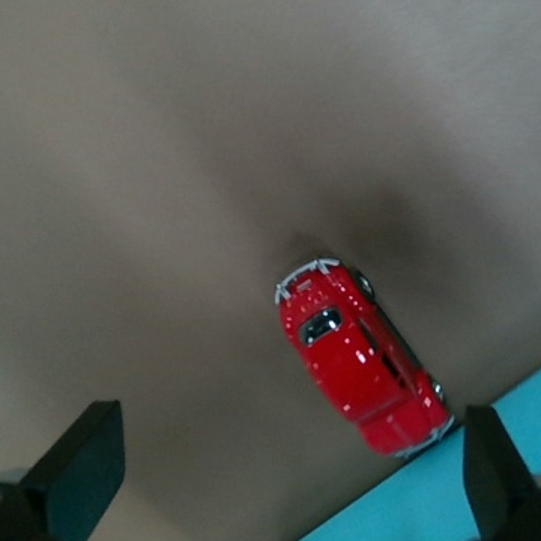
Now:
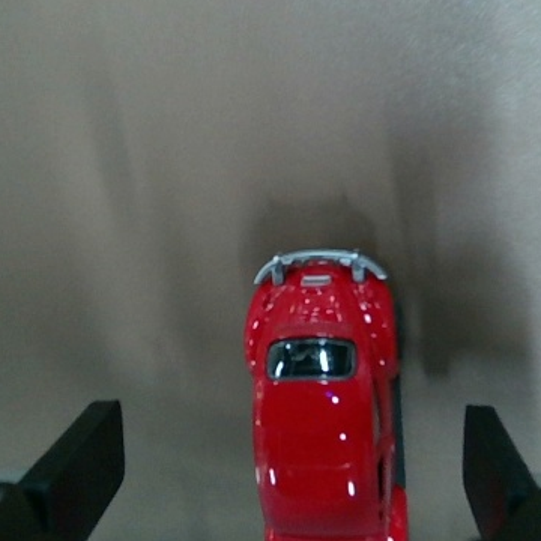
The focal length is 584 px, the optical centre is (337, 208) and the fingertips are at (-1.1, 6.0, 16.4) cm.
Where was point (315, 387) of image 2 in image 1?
[330, 337]
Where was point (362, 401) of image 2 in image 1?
[356, 332]
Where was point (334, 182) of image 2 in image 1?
[288, 229]
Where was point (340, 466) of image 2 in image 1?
[365, 370]
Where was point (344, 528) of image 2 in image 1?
[386, 402]
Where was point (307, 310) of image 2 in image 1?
[307, 302]
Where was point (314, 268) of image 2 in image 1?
[299, 279]
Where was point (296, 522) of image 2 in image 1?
[361, 410]
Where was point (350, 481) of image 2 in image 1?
[375, 375]
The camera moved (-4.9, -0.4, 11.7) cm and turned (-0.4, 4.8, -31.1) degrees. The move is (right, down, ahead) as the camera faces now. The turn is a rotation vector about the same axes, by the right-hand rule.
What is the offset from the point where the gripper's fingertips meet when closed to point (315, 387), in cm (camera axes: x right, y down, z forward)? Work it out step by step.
Match in image 1: (330, 337)
Lens distortion: small
With the camera's turn undone = (330, 337) rotated by (0.4, -4.8, 31.1) degrees = (218, 299)
Shift in x = 218 - 315 = -97 px
Pixels from centre = 218 - 337 = -119 px
Depth = (focal length * move right - pixels from centre * move ahead) / shift = (584 * (-4.9) - (-119) * 11.7) / (-97) = (-2861.6 - (-1392.3)) / (-97) = -1469.3 / (-97) = 15.1 cm
Right of the camera = (x - centre x) * depth / focal length = (315 - 337) * 15.1 / 584 = -0.6 cm
Down from the camera = (y - centre y) * depth / focal length = (387 - 208) * 15.1 / 584 = 4.6 cm
Offset = (right, down, depth) - fingertips = (-0.6, 4.6, 15.1) - (-1.1, 6.0, 16.4) = (0.5, -1.4, -1.3) cm
Between the fingers? maybe
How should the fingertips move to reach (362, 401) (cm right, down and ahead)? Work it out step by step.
Match in image 1: (356, 332)
Lens distortion: small
With the camera's turn undone = (356, 332) rotated by (0.4, -4.8, 31.1) degrees = (243, 308)
Shift in x = 243 - 362 = -119 px
Pixels from centre = 243 - 337 = -94 px
Depth = (focal length * move right - pixels from centre * move ahead) / shift = (584 * (-4.9) - (-94) * 11.7) / (-119) = (-2861.6 - (-1099.8)) / (-119) = -1761.8 / (-119) = 14.8 cm
Right of the camera = (x - centre x) * depth / focal length = (362 - 337) * 14.8 / 584 = 0.6 cm
Down from the camera = (y - centre y) * depth / focal length = (401 - 208) * 14.8 / 584 = 4.9 cm
Offset = (right, down, depth) - fingertips = (0.6, 4.9, 14.8) - (-1.1, 6.0, 16.4) = (1.7, -1.1, -1.6) cm
Between the fingers? maybe
